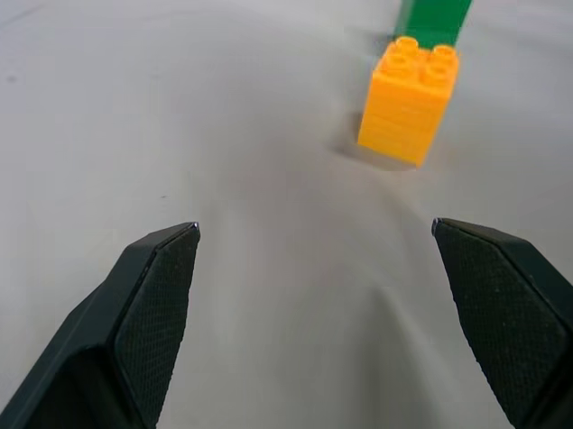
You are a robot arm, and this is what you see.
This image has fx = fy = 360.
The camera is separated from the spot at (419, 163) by 0.160 m.
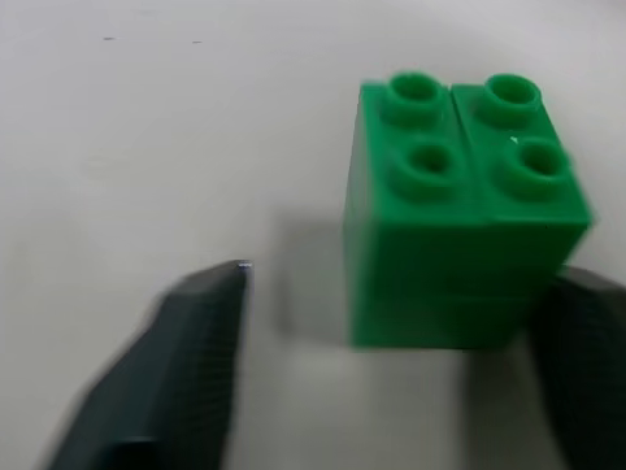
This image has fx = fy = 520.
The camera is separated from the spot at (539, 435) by 0.085 m.
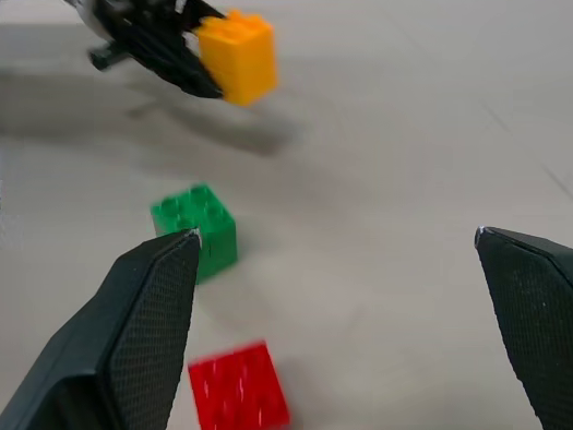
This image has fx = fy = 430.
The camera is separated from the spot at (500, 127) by 0.330 m.
